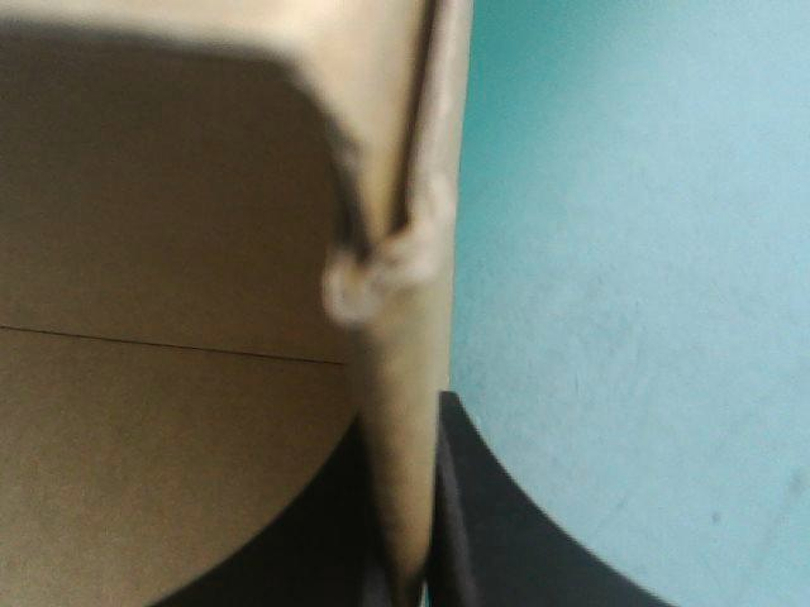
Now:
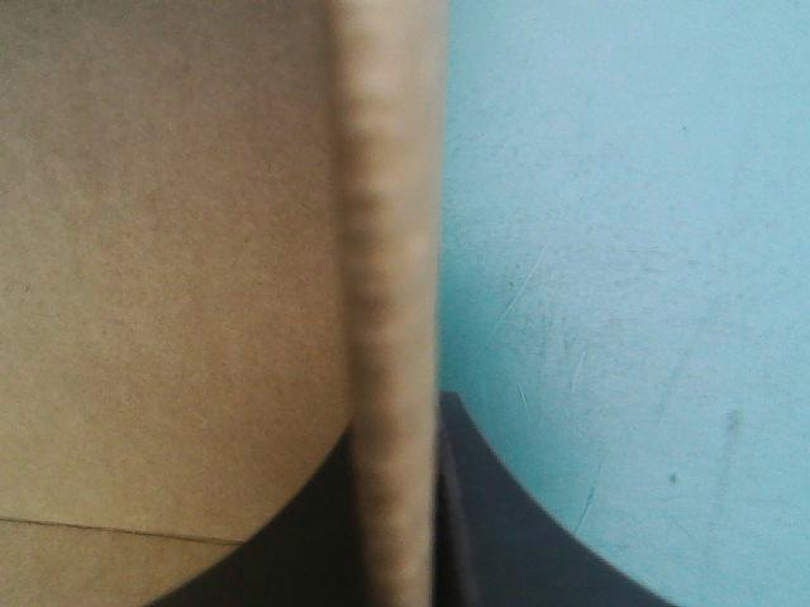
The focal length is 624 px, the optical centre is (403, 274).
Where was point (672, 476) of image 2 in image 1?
[716, 515]
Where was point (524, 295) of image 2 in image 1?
[610, 292]
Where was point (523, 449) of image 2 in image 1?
[563, 435]
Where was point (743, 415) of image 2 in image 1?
[808, 480]
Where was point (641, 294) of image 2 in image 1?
[731, 329]
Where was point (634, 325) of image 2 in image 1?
[716, 356]
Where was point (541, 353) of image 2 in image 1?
[611, 350]
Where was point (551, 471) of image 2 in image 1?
[586, 466]
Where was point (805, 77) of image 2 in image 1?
out of view
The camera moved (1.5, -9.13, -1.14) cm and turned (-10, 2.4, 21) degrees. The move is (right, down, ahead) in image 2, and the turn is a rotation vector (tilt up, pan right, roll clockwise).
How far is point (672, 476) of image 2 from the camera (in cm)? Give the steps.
Match in image 1: (716, 515)
Lens distortion: small
Without the rotation = (716, 515) rotated by (10, -2.4, -21) degrees = (717, 281)
Shift in y = 281 − 476 = -195 px
Pixels from centre = 281 − 274 = 7 px
Depth = (focal length × move down − pixels from centre × move ahead) / shift = (624 × (-9.13) − 7 × (-1.14)) / (-195) = (-5697.12 − (-7.98)) / (-195) = -5689.14 / (-195) = 29.2 cm
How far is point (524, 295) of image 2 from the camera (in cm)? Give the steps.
Match in image 1: (610, 292)
Lens distortion: small
Without the rotation = (610, 292) rotated by (10, -2.4, -21) degrees = (559, 114)
Shift in y = 114 − 295 = -181 px
Pixels from centre = 114 − 274 = -160 px
Depth = (focal length × move down − pixels from centre × move ahead) / shift = (624 × (-9.13) − (-160) × (-1.14)) / (-181) = (-5697.12 − 182.4) / (-181) = -5879.52 / (-181) = 32.5 cm
